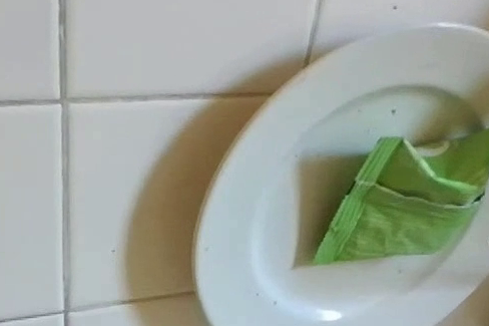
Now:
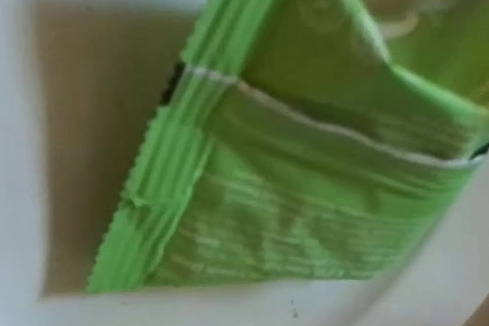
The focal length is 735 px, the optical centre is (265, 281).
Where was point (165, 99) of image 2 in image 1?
[348, 192]
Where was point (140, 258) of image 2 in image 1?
[334, 250]
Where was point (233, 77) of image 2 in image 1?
[373, 183]
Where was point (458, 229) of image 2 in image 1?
[481, 226]
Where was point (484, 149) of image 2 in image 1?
[478, 199]
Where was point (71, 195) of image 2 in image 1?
[307, 226]
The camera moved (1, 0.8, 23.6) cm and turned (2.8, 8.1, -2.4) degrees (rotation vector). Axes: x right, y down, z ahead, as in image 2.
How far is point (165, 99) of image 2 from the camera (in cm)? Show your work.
Same point in image 1: (348, 192)
Lens distortion: small
Corrected for the turn = (348, 192) rotated by (-2.8, -8.1, 2.4) degrees = (246, 230)
Shift in y = 230 - 99 = 131 px
Pixels from centre = 230 - 281 = -51 px
Depth = (focal length * move down - pixels from centre * move ahead) / shift = (735 * 0.8 - (-51) * 23.6) / 131 = (588 - (-1203.6)) / 131 = 1791.6 / 131 = 13.7 cm
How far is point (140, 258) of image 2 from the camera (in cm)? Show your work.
Same point in image 1: (334, 250)
Lens distortion: small
Corrected for the turn = (334, 250) rotated by (-2.8, -8.1, 2.4) degrees = (230, 287)
Shift in x = 230 - 140 = 90 px
Pixels from centre = 230 - 265 = -35 px
Depth = (focal length * move right - pixels from centre * move ahead) / shift = (735 * 1 - (-35) * 23.6) / 90 = (735 - (-826)) / 90 = 1561 / 90 = 17.3 cm
